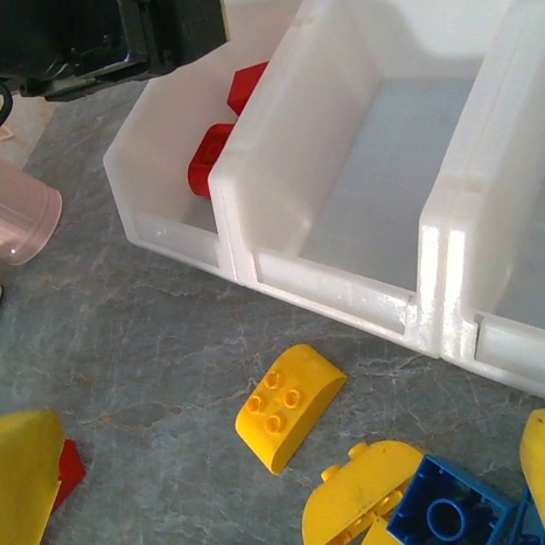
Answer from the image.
Input: The blue brick at [446, 507] or the yellow lego at [304, 382] — which is the hand nearer to?
Output: the blue brick
